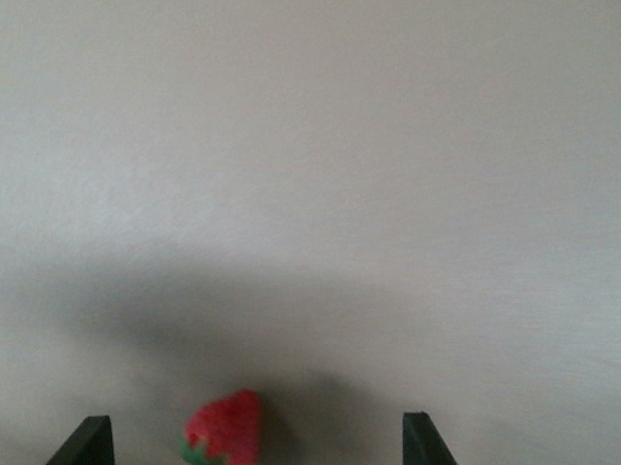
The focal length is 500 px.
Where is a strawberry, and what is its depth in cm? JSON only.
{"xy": [221, 433], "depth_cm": 19.2}
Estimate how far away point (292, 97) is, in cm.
21.9
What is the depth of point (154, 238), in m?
0.227
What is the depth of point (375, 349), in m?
0.200
